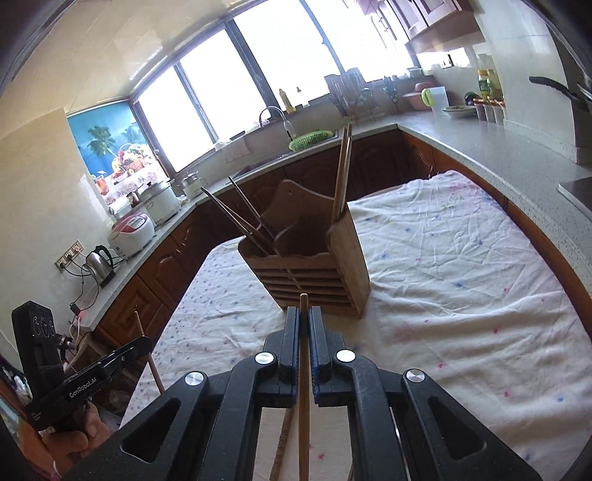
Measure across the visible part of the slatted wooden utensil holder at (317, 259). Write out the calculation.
Real size ≈ 14.7 cm
Opposite edges: (250, 267), (358, 239)
Size in the image = √((358 - 250)² + (267 - 239)²) = 112 px
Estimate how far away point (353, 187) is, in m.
1.20
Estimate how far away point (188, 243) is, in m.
1.31
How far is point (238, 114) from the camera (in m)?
1.63
